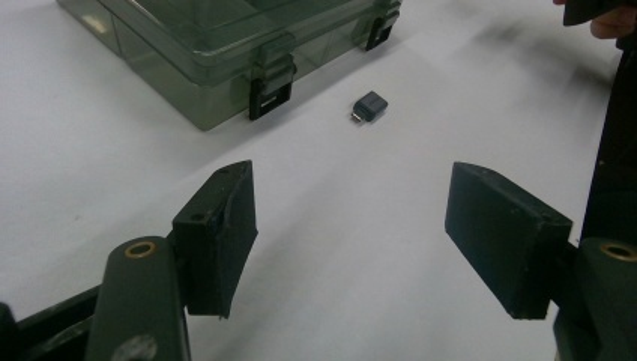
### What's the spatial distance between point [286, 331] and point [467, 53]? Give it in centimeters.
Approx. 28.1 cm.

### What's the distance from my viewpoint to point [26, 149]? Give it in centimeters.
Approx. 13.4 cm.

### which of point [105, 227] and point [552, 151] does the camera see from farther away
Point [552, 151].

